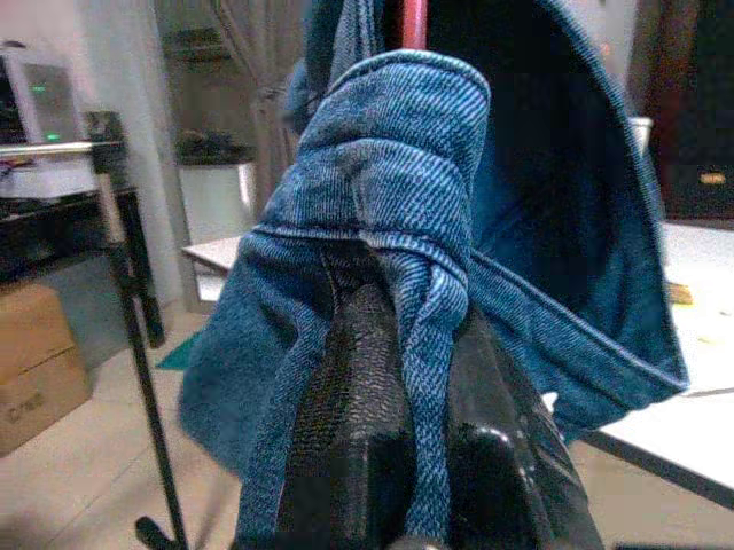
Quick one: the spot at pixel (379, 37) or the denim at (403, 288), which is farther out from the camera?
The spot at pixel (379, 37) is farther.
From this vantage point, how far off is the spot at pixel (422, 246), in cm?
The spot at pixel (422, 246) sits about 7.1 cm away.
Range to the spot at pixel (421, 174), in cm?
That's 7.5 cm.
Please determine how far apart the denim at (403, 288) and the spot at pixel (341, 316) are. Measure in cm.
It's about 1.3 cm.
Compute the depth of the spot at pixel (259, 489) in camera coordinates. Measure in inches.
About 3.5 in from the camera.
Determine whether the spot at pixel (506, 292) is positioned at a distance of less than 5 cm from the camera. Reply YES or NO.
NO
